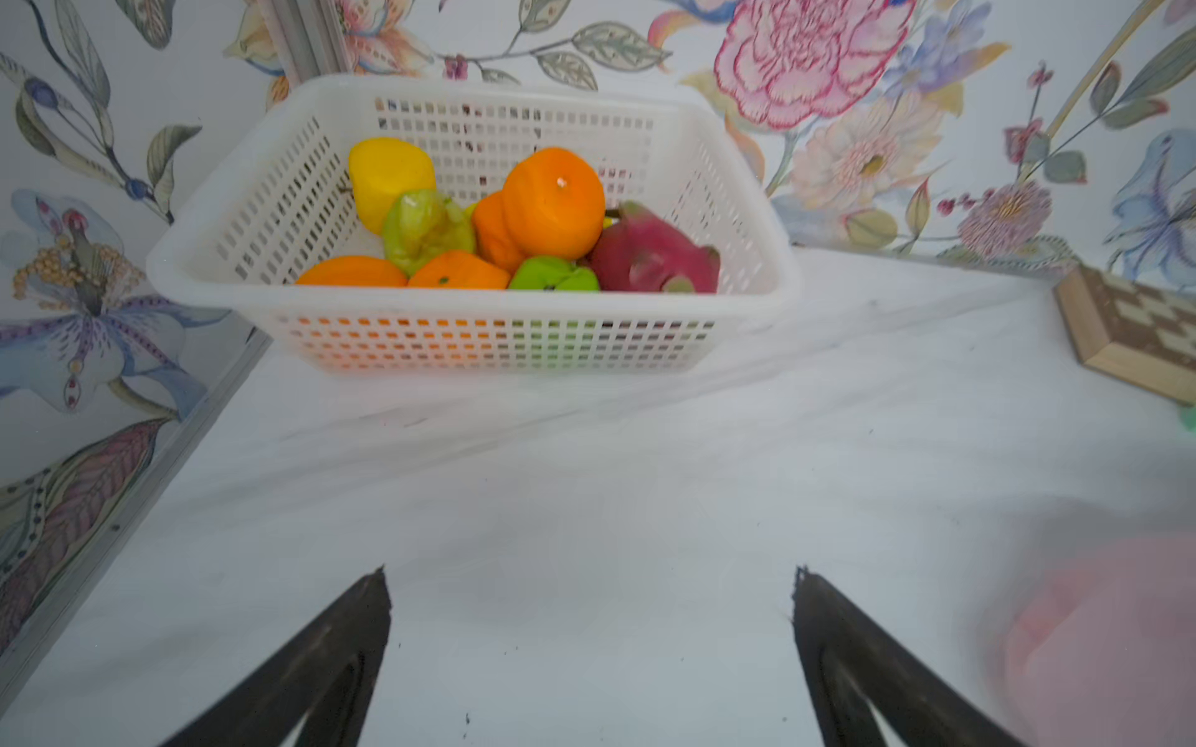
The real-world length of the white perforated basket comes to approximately 34 cm.
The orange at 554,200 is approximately 7 cm in width.
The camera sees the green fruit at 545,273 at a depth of 28 cm.
